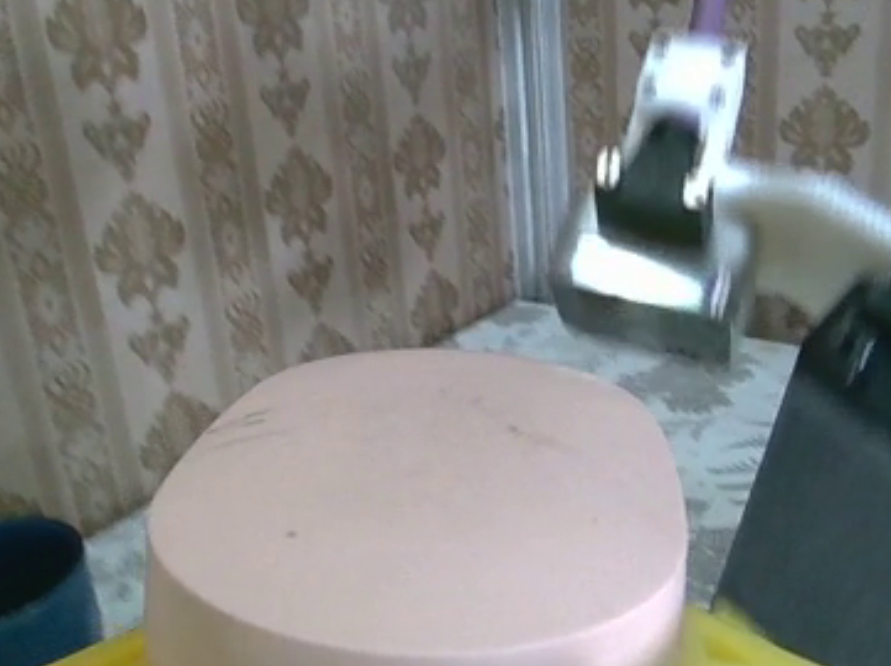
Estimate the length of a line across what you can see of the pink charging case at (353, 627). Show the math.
Physical span ≈ 3.6 cm
Edge pixels: (146, 627), (679, 627)
Span in the image = 679 - 146 = 533 px
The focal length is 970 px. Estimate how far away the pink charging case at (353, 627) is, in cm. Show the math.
Distance from the camera = focal length × physical span / span in the image = 970 × 3.6 / 533 = 6.6 cm
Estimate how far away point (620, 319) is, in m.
0.21
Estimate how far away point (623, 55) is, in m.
0.84
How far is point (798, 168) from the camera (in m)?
0.77
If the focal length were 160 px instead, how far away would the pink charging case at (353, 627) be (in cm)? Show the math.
Distance from the camera = focal length × physical span / span in the image = 160 × 3.6 / 533 = 1.1 cm
